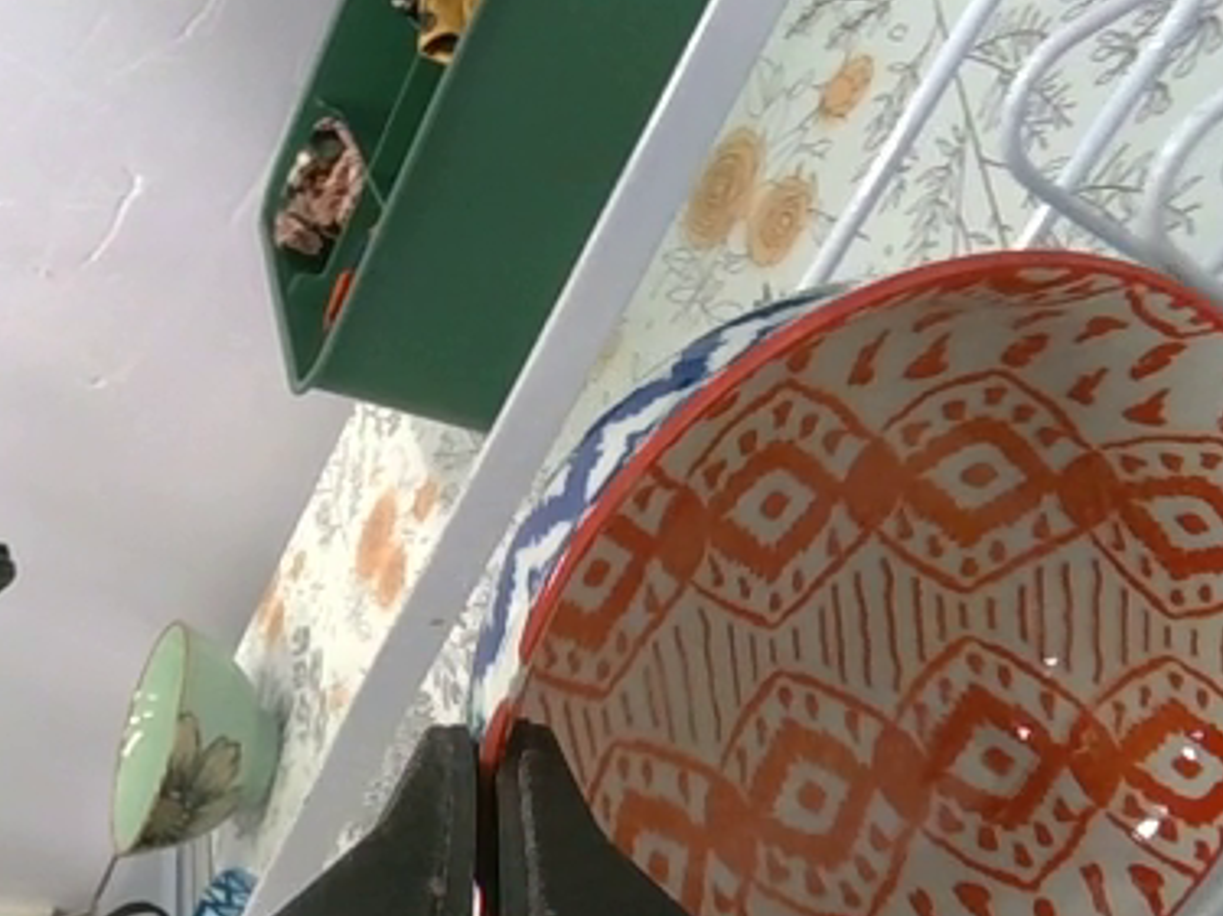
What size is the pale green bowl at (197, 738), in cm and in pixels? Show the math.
Actual size: about 10.2 cm
Edges: (195, 630), (195, 839)
Size in pixels = 839 - 630 = 209 px
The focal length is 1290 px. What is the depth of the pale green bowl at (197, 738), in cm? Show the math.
Depth = focal length * actual size / size in pixels = 1290 * 10.2 / 209 = 63.0 cm
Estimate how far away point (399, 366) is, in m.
0.456
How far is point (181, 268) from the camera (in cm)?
68.4
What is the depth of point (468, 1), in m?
0.477
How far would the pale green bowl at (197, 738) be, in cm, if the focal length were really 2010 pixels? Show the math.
Depth = focal length * actual size / size in pixels = 2010 * 10.2 / 209 = 98.1 cm
